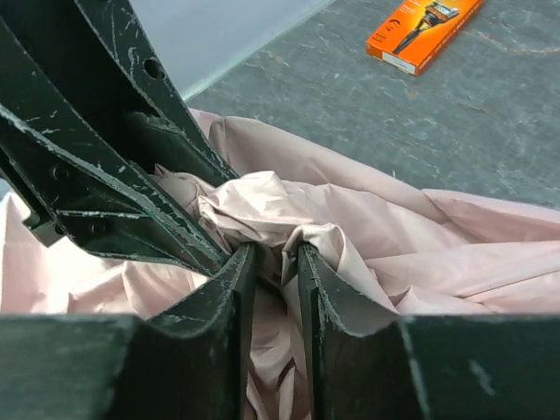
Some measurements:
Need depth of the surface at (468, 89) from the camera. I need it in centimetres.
52.4 centimetres
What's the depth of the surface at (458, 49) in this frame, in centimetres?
55.4 centimetres
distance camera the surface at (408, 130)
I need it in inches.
20.6 inches
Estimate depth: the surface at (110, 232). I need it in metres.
0.157 metres
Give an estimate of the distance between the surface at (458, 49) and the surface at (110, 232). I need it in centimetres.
59.0 centimetres
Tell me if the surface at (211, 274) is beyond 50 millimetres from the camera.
Yep
